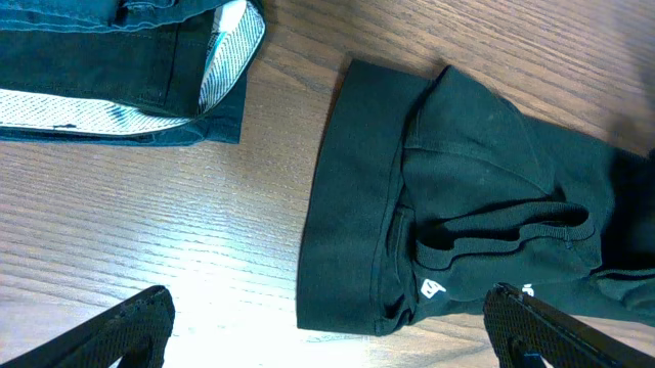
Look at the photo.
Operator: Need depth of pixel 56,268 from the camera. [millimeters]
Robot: ~220 millimeters
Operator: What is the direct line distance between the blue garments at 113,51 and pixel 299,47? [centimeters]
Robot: ~12.7 centimeters
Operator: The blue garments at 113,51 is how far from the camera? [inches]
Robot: ~6.4 inches
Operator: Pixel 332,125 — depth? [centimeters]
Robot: ~25.5 centimeters
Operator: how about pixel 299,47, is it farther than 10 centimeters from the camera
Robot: yes
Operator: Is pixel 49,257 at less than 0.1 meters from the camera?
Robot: no
